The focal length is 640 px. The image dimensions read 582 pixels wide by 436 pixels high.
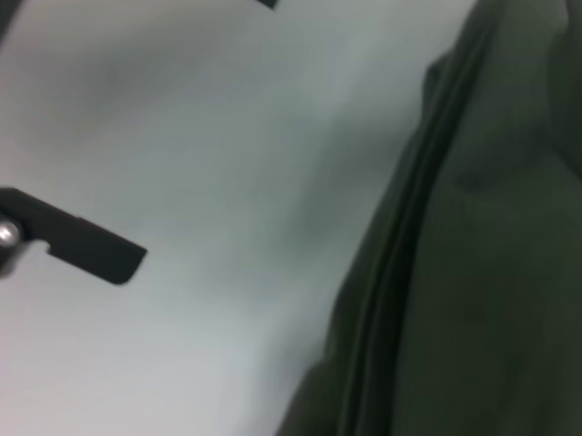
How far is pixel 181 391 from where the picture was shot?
9.95 inches

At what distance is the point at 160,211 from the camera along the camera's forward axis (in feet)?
0.85

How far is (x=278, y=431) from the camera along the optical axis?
0.25m

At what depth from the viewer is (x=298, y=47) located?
0.880 feet

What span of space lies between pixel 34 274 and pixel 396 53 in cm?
17.1

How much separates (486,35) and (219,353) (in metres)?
0.17

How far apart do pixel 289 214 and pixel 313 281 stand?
0.03 meters

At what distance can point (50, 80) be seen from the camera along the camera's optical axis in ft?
0.87

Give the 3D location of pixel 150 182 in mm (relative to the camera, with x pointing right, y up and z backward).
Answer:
(-57, 14, -261)

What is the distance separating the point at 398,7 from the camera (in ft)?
0.89

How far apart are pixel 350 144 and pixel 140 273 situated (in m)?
0.10

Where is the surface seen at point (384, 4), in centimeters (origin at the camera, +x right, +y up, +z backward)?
(3.9, 8.9, -27.1)

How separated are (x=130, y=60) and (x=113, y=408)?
140 millimetres

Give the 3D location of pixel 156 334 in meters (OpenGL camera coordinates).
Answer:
(-0.053, -0.046, -0.255)

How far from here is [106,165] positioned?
0.26 meters

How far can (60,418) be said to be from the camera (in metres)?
0.25

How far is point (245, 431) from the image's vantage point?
0.25 meters

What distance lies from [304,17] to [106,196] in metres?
0.11
